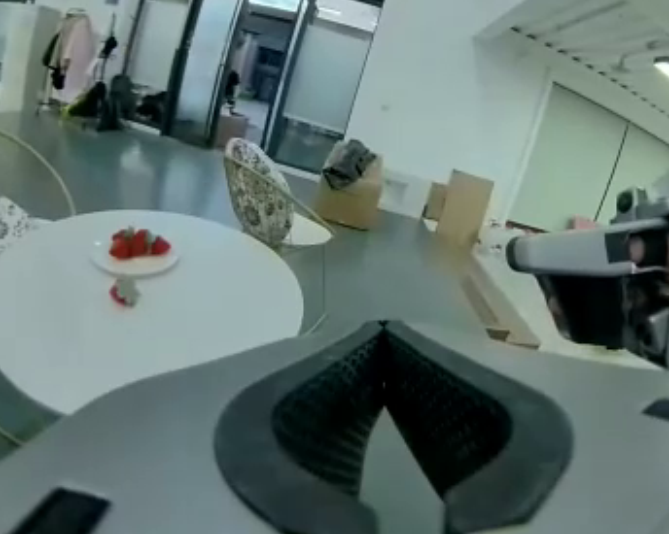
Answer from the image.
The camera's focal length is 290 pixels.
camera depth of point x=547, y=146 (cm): 314.9
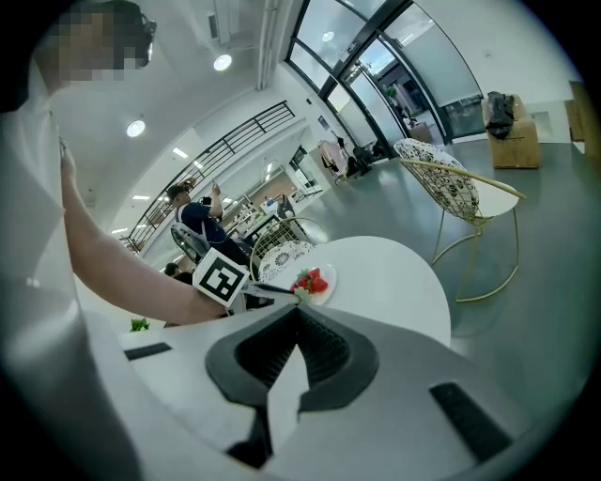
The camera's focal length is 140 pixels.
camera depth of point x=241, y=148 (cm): 389.1
